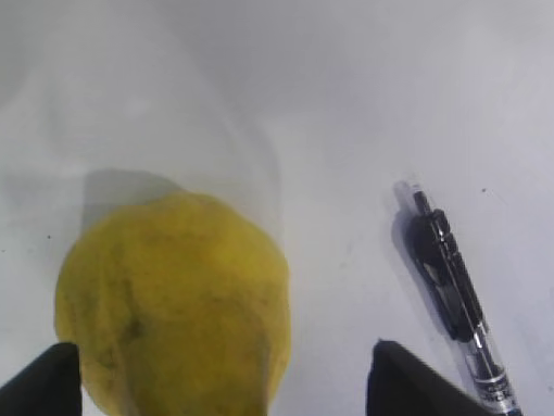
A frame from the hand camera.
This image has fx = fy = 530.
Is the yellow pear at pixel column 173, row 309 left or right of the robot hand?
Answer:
left
